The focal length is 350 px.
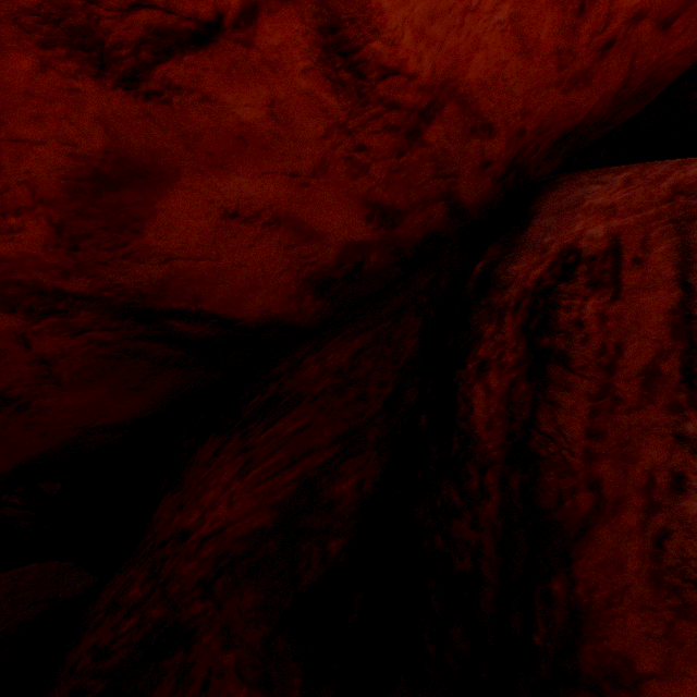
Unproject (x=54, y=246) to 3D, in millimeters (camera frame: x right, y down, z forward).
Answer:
(-1627, -564, 1932)

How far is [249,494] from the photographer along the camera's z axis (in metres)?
2.18

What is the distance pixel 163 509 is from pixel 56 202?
2.15m

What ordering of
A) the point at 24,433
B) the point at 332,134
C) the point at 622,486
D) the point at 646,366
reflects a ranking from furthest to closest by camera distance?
the point at 24,433, the point at 332,134, the point at 646,366, the point at 622,486

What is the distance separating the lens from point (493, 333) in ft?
6.41

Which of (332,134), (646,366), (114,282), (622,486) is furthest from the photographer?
(114,282)

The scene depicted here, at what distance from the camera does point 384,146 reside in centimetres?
224

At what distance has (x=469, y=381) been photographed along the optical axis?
6.08 ft

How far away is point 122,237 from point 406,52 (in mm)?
1909

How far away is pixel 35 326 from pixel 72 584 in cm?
836

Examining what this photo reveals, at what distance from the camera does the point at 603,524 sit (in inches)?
44.6

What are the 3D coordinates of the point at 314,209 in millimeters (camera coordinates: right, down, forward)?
(-232, -939, 2357)

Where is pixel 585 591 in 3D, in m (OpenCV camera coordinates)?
(0.72, 0.74, 1.05)

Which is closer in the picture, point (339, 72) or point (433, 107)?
point (339, 72)

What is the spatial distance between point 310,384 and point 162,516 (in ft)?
4.84

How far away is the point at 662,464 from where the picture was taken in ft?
3.80

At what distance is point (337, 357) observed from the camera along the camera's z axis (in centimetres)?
268

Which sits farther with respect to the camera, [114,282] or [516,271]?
[114,282]

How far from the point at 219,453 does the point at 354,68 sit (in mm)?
2596

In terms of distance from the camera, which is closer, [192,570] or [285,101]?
[285,101]

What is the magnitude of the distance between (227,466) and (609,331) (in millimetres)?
2397

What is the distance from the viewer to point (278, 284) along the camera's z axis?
8.49 ft

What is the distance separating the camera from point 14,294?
2.11 metres
